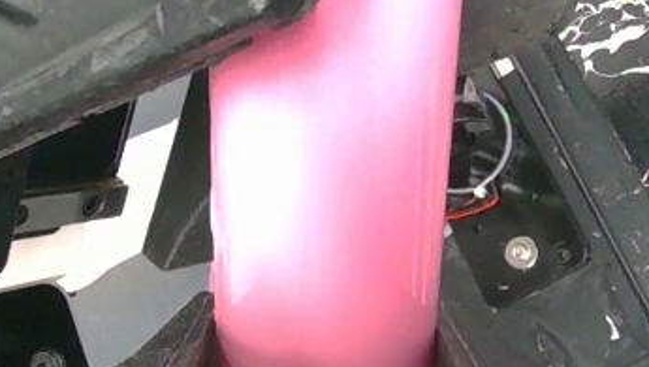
Of the pair point (341,140) and point (580,349), the one farther out is point (580,349).
By my estimate, point (70,347) is 21 centimetres from the camera.
Looking through the camera, point (187,164) is about 19 centimetres away.
In the real scene, point (395,241) and point (70,347) are separated by 13 centimetres, point to point.
Relative to the camera, point (300,260) sits at a depth of 11 centimetres.
Looking through the camera, point (395,241) is about 11 centimetres away.
From the lens, point (362,247) is about 11 centimetres away.
